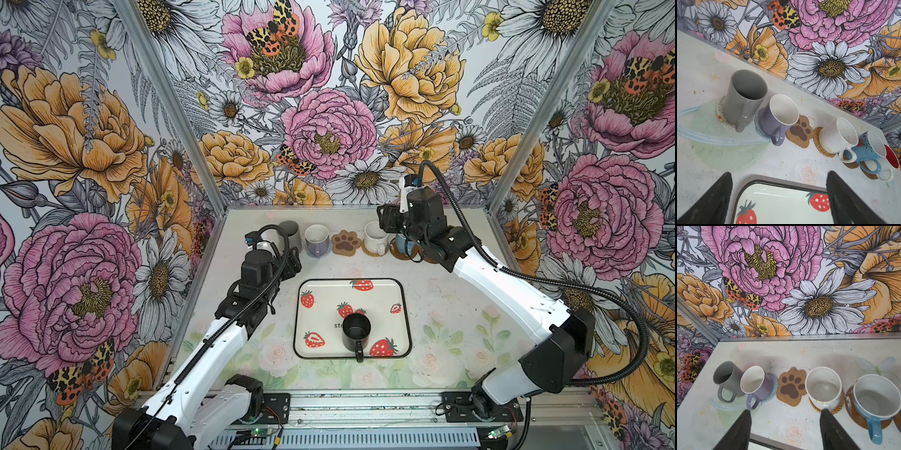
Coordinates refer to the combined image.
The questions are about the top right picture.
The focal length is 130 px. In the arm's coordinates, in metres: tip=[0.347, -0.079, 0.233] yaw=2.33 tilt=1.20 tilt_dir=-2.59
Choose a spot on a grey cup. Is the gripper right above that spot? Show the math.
Grey cup: pixel (741, 116)
Going straight down, the gripper lands at: (726, 204)
Error right in the image ≈ -0.020 m (as if seen from straight overhead; perspective puts the point's pixel right of the landing spot)
Error up in the image ≈ 0.126 m
Image right, in the arm's axes = (cos(yaw), sin(yaw)) = (cos(2.33), sin(2.33)) = (-0.688, 0.725)
Image up, in the arm's axes = (-sin(yaw), cos(yaw)) = (-0.725, -0.688)
Move = error right × image right + error up × image up = -0.020 × (-0.688, 0.725) + 0.126 × (-0.725, -0.688) = (-0.078, -0.101) m
Target = tip + move = (0.347, -0.079) + (-0.078, -0.101) = (0.269, -0.180) m
Distance to move = √((-0.078)² + (-0.101)²) = 0.128 m
Lined up (within 0.02 m)? 0.128 ≥ 0.02, so no
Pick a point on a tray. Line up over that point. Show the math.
Tray: pixel (780, 203)
Going straight down, the gripper lands at: (726, 204)
Error right in the image ≈ 0.118 m
Error up in the image ≈ 0.004 m
Image right, in the arm's axes = (cos(yaw), sin(yaw)) = (cos(2.33), sin(2.33)) = (-0.688, 0.725)
Image up, in the arm's axes = (-sin(yaw), cos(yaw)) = (-0.725, -0.688)
Move = error right × image right + error up × image up = 0.118 × (-0.688, 0.725) + 0.004 × (-0.725, -0.688) = (-0.084, 0.083) m
Target = tip + move = (0.347, -0.079) + (-0.084, 0.083) = (0.263, 0.004) m
Distance to move = √((-0.084)² + 0.083²) = 0.118 m
Already lined up (within 0.02 m)? 0.118 ≥ 0.02, so no
